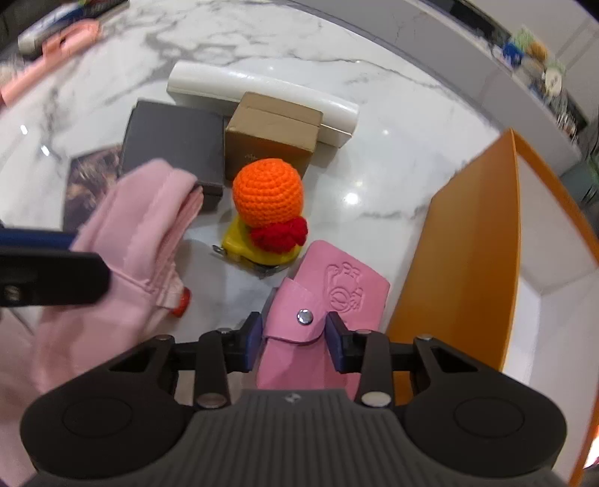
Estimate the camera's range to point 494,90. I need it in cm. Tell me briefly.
Around 105.3 centimeters.
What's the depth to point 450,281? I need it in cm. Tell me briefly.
I'd say 15.2 centimeters.
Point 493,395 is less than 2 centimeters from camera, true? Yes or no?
No
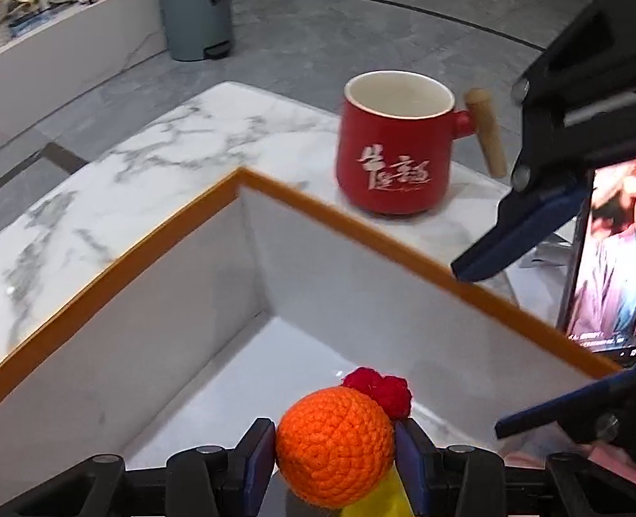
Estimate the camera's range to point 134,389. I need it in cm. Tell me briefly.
Around 23.1 centimeters.
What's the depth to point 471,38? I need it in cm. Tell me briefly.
I'd say 178.8 centimeters.
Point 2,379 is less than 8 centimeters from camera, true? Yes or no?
No
